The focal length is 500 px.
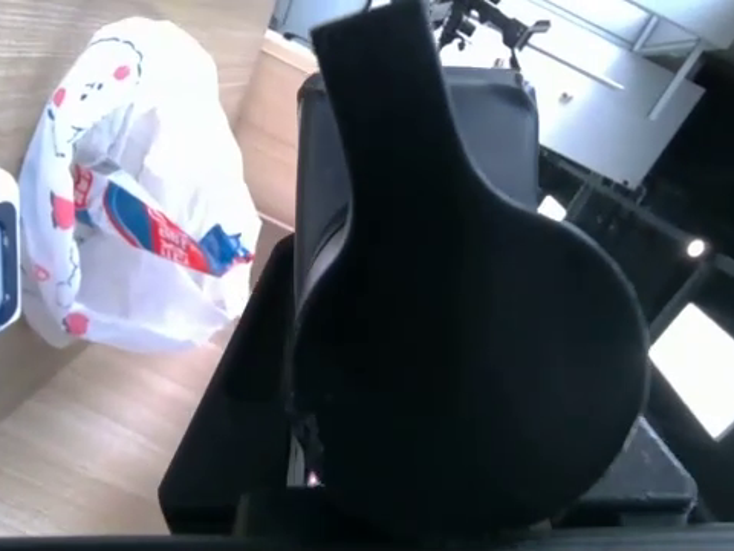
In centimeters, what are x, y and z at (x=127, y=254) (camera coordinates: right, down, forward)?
(-26.8, -2.3, 54.9)

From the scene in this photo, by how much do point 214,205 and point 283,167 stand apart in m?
0.355

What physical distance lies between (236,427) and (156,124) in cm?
45.0

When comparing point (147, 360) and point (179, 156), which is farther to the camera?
point (147, 360)

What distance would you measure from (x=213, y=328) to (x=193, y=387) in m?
0.142

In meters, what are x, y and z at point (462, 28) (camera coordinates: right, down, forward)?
(0.415, -1.077, 2.196)

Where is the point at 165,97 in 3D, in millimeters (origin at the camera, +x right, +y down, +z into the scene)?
(-170, -151, 415)

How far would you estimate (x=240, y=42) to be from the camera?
685mm

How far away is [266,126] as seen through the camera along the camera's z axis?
82.8 centimetres

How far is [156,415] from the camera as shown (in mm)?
599

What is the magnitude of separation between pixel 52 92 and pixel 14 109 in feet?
0.126

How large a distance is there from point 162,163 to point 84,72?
151 millimetres

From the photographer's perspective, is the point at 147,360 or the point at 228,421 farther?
the point at 147,360

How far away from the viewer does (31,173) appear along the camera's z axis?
0.359m

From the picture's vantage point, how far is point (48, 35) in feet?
1.092

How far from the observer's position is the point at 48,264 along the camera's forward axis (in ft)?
1.287

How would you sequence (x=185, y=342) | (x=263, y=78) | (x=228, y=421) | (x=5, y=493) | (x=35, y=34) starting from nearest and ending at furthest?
1. (x=228, y=421)
2. (x=35, y=34)
3. (x=5, y=493)
4. (x=185, y=342)
5. (x=263, y=78)

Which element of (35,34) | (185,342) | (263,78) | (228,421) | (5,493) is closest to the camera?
(228,421)

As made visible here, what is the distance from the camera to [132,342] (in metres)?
0.517

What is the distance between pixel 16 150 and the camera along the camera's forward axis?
0.355 meters

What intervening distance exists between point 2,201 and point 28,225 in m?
0.110

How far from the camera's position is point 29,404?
0.525 meters

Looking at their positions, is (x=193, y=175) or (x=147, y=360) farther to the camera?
(x=147, y=360)
